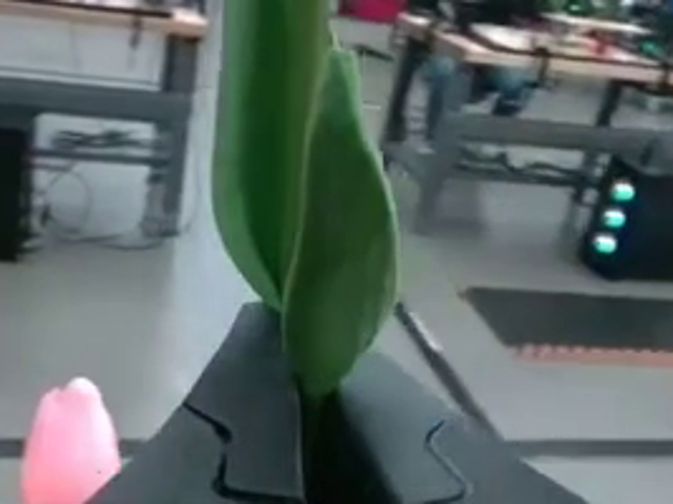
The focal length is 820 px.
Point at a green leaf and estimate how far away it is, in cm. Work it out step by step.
Position in the image: (341, 280)
Edge pixels: (303, 219), (398, 234)
Size in the image = sqrt((398 - 303)^2 + (234 - 219)^2) = 96 px
Real size: about 1.1 cm
Distance from the camera = focal length * real size / size in the image = 820 * 1.1 / 96 = 9.4 cm
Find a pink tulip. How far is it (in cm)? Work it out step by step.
Position in the image: (74, 449)
Edge pixels: (26, 443), (117, 443)
Size in the image = 117 - 26 = 91 px
Real size: about 3.1 cm
Distance from the camera = focal length * real size / size in the image = 820 * 3.1 / 91 = 27.9 cm
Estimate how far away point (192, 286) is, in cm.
289.3
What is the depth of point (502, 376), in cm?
257.3
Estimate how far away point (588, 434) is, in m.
2.347
